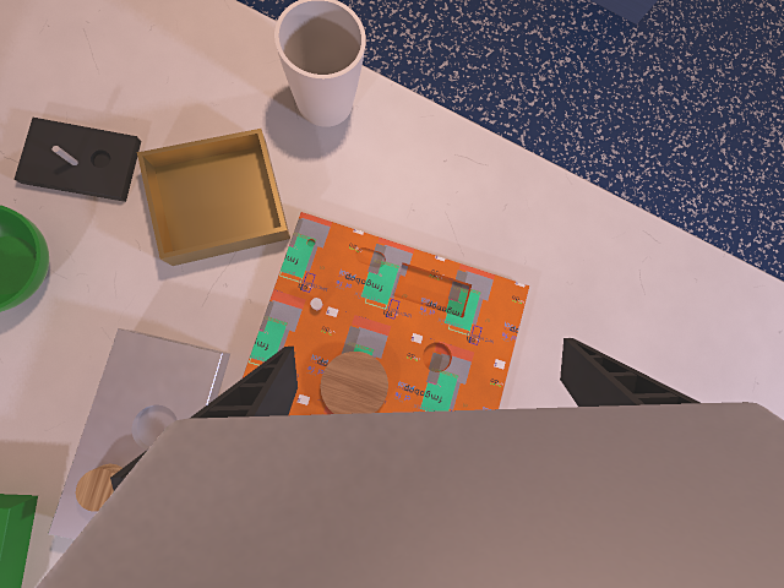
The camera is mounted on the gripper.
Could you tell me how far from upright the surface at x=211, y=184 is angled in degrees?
90 deg
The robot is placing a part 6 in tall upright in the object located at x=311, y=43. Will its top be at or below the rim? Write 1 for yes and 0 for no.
0
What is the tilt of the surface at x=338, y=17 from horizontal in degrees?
86 deg
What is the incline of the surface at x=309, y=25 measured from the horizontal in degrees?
85 deg
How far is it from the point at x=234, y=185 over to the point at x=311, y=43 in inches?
5 in
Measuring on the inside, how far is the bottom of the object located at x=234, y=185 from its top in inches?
1 in
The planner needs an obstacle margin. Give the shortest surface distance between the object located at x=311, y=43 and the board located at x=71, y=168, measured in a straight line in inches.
5 in
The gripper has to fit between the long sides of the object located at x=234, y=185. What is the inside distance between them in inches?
3 in
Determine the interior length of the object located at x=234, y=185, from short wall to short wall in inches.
3 in
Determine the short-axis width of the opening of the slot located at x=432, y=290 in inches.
1 in
